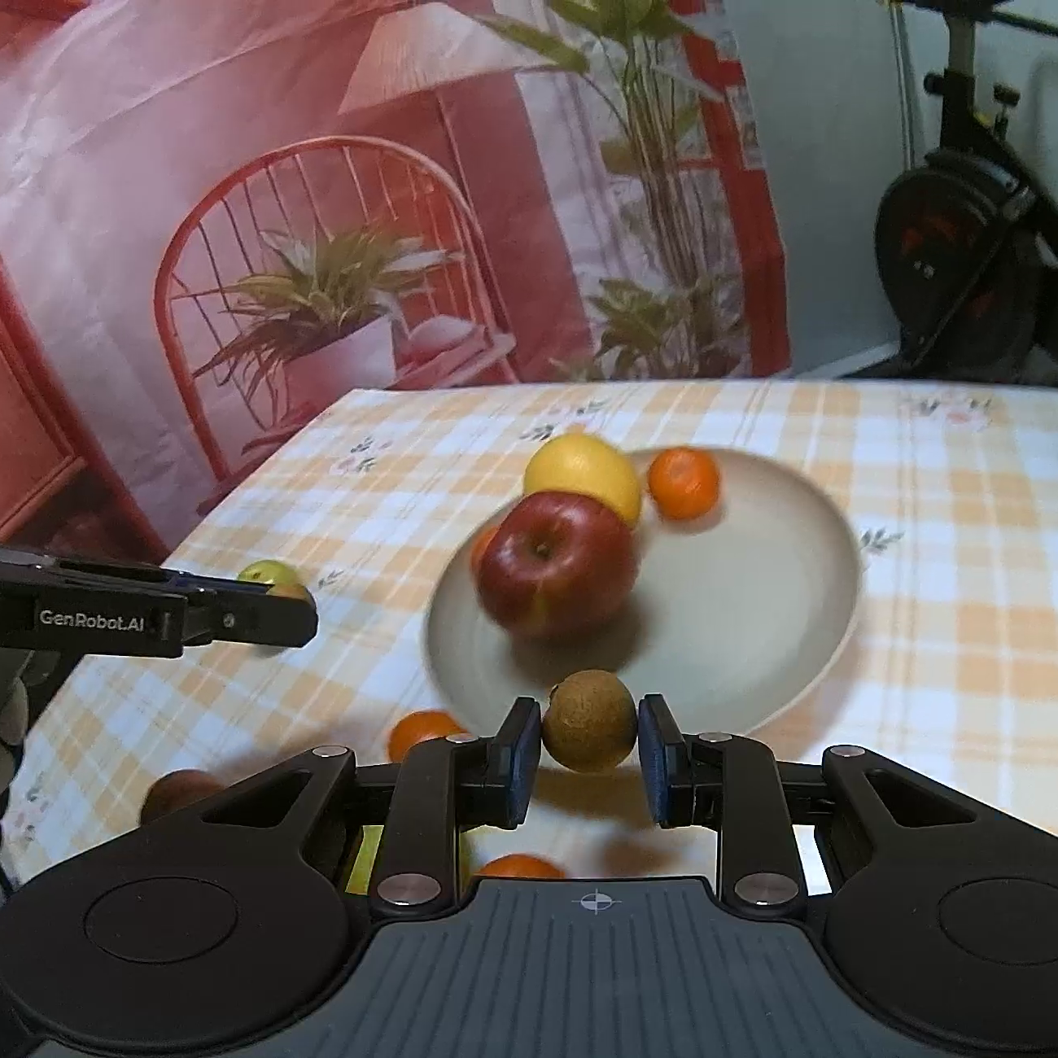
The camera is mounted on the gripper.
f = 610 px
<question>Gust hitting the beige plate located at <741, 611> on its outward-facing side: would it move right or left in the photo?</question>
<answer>left</answer>
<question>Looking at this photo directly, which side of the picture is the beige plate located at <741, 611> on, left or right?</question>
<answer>right</answer>
